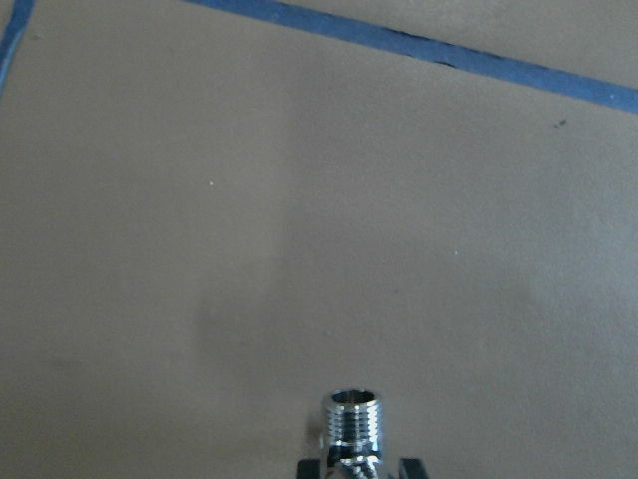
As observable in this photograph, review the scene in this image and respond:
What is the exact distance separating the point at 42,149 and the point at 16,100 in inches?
1.04

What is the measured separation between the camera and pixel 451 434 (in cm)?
18.8

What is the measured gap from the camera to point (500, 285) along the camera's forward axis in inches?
7.56

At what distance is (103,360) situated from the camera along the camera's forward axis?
0.196 meters

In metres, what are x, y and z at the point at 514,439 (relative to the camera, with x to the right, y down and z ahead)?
(0.079, 0.082, 0.187)

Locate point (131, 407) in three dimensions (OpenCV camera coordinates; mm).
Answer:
(-80, 71, 194)

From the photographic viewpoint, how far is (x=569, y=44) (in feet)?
0.656

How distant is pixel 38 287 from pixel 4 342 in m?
0.027

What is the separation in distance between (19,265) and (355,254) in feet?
0.480

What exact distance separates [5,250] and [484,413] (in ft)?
0.709

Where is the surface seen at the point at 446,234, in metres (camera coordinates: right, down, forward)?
(0.053, -0.002, 0.195)

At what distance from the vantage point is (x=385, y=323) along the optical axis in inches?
7.58

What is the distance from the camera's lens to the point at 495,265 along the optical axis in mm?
193

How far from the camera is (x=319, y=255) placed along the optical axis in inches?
7.72

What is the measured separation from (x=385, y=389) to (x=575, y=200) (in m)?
0.113

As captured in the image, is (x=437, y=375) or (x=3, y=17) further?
(x=3, y=17)

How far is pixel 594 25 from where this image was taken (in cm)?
20.0

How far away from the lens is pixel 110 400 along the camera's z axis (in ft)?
0.637

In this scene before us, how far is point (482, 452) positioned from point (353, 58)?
17.5 cm
